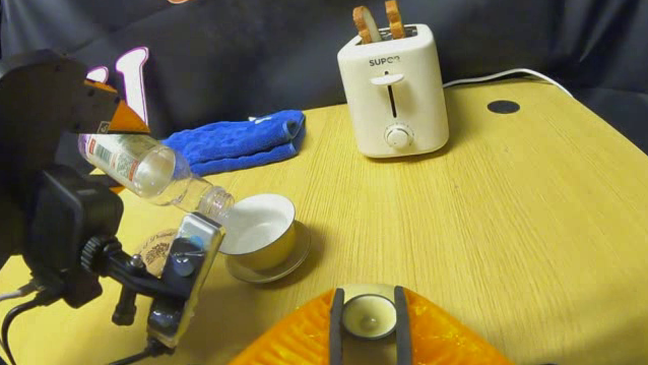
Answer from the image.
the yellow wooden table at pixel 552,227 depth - 23.6 cm
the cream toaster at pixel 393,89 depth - 35.6 cm
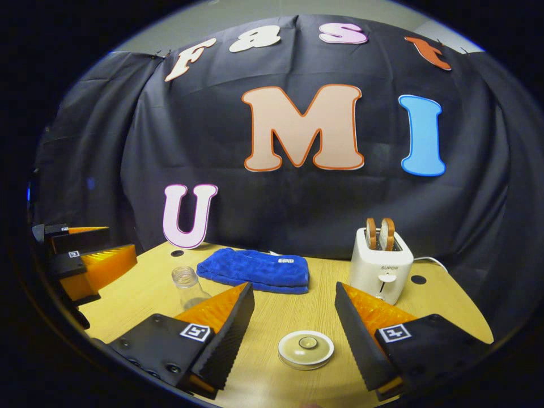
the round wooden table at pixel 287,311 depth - 34.7 cm
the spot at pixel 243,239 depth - 70.7 cm
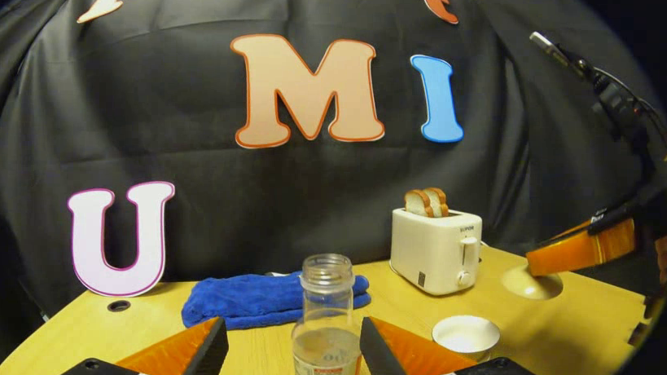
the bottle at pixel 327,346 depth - 14.5 cm
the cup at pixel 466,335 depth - 25.4 cm
